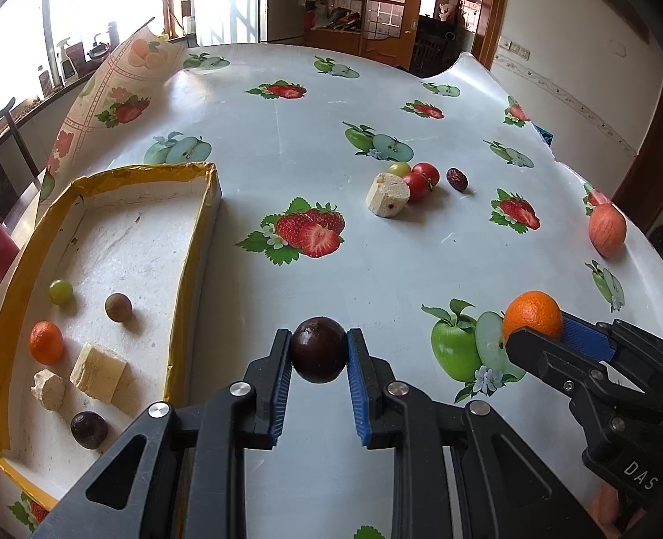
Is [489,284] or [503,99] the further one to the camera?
[503,99]

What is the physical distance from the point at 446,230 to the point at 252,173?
0.205m

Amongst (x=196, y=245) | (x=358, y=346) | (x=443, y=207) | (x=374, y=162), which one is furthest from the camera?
(x=374, y=162)

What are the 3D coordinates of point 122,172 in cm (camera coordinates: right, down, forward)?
(-21.3, -10.0, 20.5)

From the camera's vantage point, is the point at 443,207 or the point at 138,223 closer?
the point at 138,223

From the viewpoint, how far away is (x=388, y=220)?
249mm

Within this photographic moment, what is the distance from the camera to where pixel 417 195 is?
25.4 centimetres

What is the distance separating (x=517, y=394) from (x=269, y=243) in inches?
8.93

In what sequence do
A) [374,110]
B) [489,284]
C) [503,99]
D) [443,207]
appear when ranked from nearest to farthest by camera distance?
[489,284]
[443,207]
[374,110]
[503,99]

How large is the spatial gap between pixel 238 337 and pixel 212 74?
43.9 centimetres

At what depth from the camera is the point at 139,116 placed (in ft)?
0.934

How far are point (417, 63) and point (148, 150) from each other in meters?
2.950

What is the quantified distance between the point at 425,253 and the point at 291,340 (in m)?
0.155

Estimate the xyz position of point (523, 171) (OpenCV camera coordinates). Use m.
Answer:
(0.305, -0.152, 0.330)

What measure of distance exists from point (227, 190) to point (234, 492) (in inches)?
10.22

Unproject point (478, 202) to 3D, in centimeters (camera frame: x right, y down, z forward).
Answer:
(17.1, -7.6, 27.4)

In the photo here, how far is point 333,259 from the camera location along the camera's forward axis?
21.5 centimetres

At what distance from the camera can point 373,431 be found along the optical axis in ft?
0.218

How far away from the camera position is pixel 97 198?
208 millimetres

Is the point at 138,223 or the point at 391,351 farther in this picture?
the point at 138,223

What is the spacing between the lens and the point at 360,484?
0.115m

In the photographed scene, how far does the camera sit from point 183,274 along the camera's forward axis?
142 millimetres

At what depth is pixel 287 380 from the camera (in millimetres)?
95
